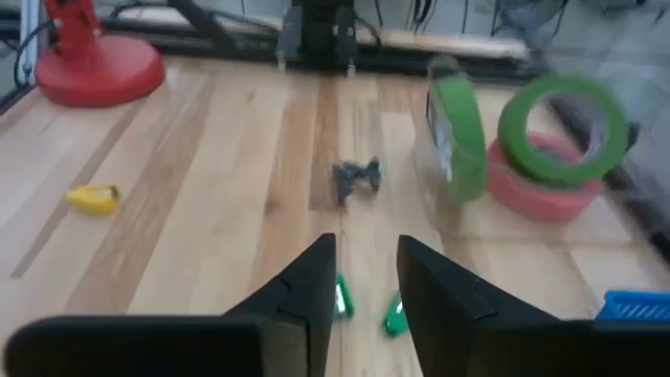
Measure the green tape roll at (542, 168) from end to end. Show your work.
Actual size ≈ 11.6 cm
Edges: (563, 75), (563, 184)
Size in the image = 184 − 75 = 109 px
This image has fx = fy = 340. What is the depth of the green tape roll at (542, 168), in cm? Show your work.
Distance from the camera = focal length × actual size / size in the image = 340 × 11.6 / 109 = 36.2 cm
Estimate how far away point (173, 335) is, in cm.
3.4
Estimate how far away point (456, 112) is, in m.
0.283
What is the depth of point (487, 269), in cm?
31.2
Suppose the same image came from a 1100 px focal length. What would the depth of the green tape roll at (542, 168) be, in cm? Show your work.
Distance from the camera = focal length × actual size / size in the image = 1100 × 11.6 / 109 = 117.1 cm
